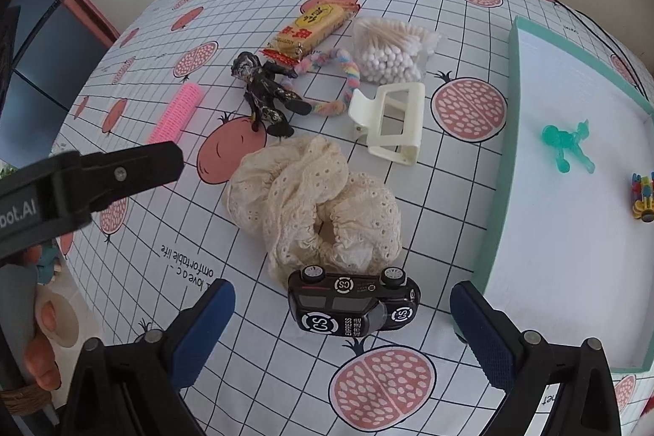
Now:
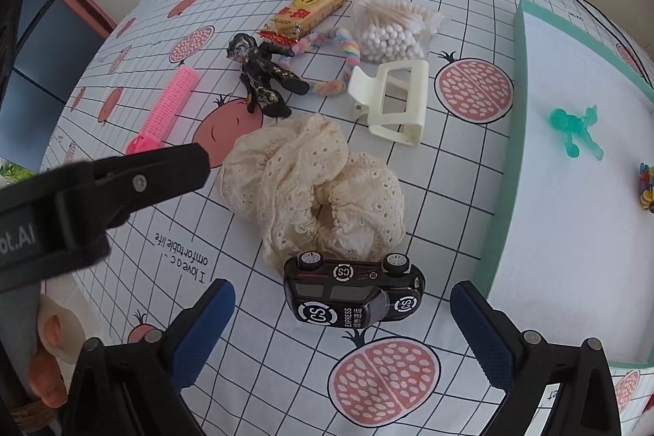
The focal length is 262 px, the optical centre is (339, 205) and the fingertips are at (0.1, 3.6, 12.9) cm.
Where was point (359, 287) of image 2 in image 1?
[358, 299]
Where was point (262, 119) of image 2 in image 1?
[266, 137]
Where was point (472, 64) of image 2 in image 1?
[467, 83]
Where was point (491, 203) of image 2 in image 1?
[483, 219]
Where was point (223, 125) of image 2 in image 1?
[228, 142]
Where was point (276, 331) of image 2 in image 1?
[280, 340]
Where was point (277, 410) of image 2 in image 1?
[280, 416]
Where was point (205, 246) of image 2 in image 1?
[211, 259]
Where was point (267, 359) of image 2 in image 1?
[270, 366]
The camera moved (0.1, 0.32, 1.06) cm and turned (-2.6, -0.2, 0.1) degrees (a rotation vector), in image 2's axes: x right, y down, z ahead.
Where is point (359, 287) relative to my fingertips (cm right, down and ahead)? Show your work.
Same point in image 1: (358, 299)
Lens distortion: small
Without the rotation = (358, 299) rotated by (2.6, 0.2, -0.1) degrees = (359, 286)
Disparity in y = 286 - 287 = -1 px, too small to triangulate
Depth by eye ≈ 12.7 cm
Right of the camera = (x - centre x) * depth / focal length = (359 - 339) * 12.7 / 262 = 1.0 cm
Down from the camera = (y - centre y) * depth / focal length = (287 - 205) * 12.7 / 262 = 4.0 cm
Offset = (right, down, depth) - fingertips = (1.0, 4.0, 12.7) - (0.1, 3.6, 12.9) = (0.9, 0.4, -0.2) cm
Is that point where the fingertips would close? yes
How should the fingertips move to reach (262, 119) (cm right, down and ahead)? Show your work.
Same point in image 1: (266, 137)
Lens distortion: small
Without the rotation = (266, 137) rotated by (2.6, 0.2, -0.1) degrees = (266, 124)
Disparity in y = 124 - 119 = 5 px, too small to triangulate
Depth by eye ≈ 20.2 cm
Right of the camera ≈ -6.4 cm
Down from the camera ≈ -7.1 cm
Offset = (right, down, depth) - fingertips = (-6.4, -7.1, 20.2) - (0.1, 3.6, 12.9) = (-6.5, -10.7, 7.3) cm
Is that point where the fingertips would close? no
